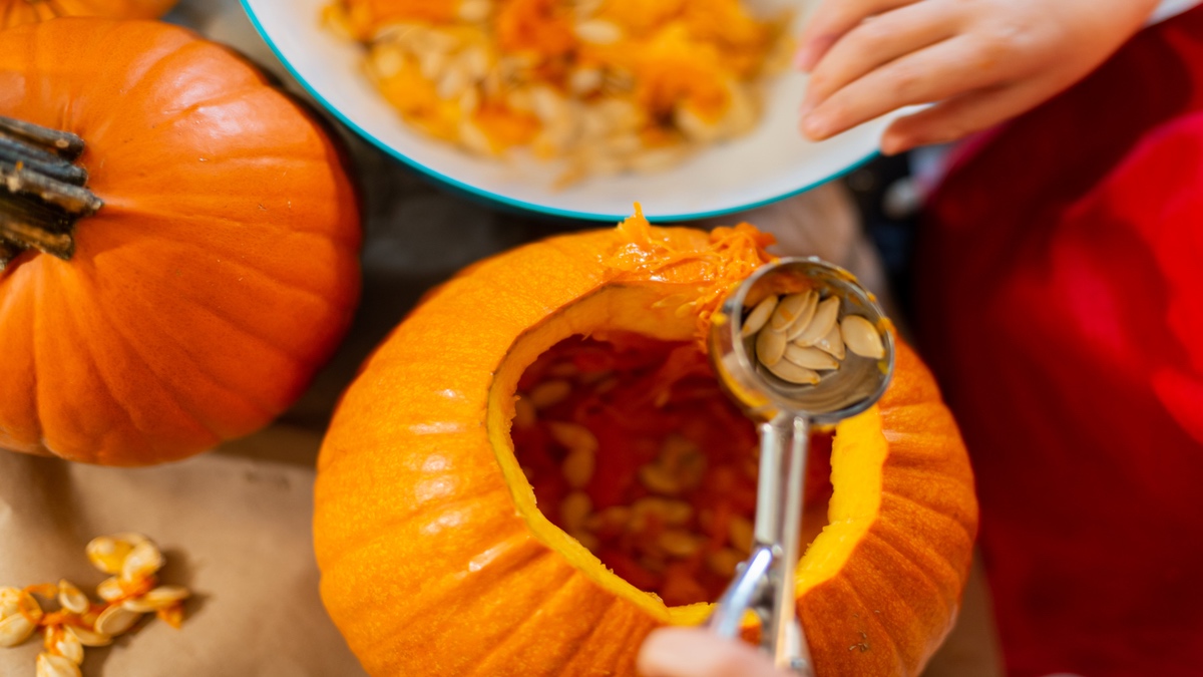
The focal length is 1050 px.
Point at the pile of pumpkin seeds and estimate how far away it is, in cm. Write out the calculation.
Pixel: (807, 335)
Opposite edges: (740, 330), (883, 343)
Size in pixels = √((883 − 740)² + (343 − 330)²) = 144 px
Physical size ≈ 4.5 cm
Depth = focal length × physical size ÷ size in pixels = 1050 × 4.5 ÷ 144 = 32.8 cm
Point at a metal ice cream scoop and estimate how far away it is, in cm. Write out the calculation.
Pixel: (792, 417)
Opposite edges: (763, 648), (813, 258)
Size in pixels = √((813 − 763)² + (648 − 258)²) = 393 px
Physical size ≈ 11.9 cm
Depth = focal length × physical size ÷ size in pixels = 1050 × 11.9 ÷ 393 = 31.8 cm
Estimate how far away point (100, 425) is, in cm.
35.8
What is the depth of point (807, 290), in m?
0.337
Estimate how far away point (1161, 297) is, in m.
0.435
